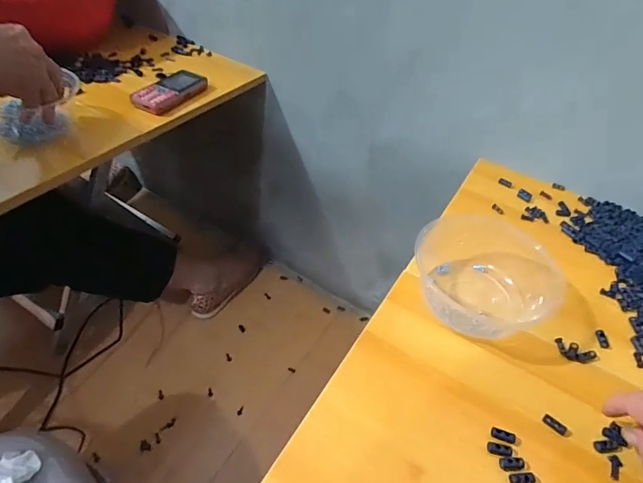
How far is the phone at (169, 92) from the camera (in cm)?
69.1
